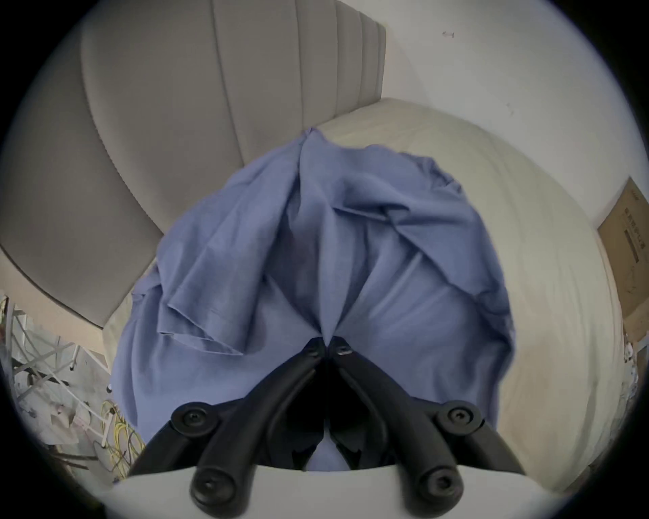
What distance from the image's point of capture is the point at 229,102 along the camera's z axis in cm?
16.9

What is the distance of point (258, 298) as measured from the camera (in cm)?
15.0

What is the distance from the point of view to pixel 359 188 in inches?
6.98

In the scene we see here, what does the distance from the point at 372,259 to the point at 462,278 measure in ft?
0.30

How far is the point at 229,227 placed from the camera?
160 mm

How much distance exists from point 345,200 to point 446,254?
10.9cm

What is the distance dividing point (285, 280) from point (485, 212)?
0.28 m

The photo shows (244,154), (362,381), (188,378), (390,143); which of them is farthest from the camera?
(390,143)

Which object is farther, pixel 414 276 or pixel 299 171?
pixel 299 171

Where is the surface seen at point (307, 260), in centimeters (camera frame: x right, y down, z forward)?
(-1.5, 0.0, 16.0)

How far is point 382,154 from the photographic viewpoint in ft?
0.72

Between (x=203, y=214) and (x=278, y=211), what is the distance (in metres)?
0.09

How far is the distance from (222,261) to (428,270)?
7.05 inches

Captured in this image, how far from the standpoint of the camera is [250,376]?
12.6cm

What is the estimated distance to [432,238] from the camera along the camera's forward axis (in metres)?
0.16

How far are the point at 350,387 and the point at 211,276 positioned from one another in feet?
0.43

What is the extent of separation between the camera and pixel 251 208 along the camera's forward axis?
17.0 centimetres

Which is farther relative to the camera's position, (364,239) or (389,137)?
(389,137)

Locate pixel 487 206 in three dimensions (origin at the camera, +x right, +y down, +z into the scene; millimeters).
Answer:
(241, -80, 210)

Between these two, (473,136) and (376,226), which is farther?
(473,136)

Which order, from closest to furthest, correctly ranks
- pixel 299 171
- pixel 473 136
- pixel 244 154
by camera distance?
1. pixel 299 171
2. pixel 244 154
3. pixel 473 136

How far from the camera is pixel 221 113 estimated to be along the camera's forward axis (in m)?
0.17

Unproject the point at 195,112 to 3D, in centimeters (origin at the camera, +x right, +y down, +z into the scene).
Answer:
(-14.6, -16.8, 14.1)
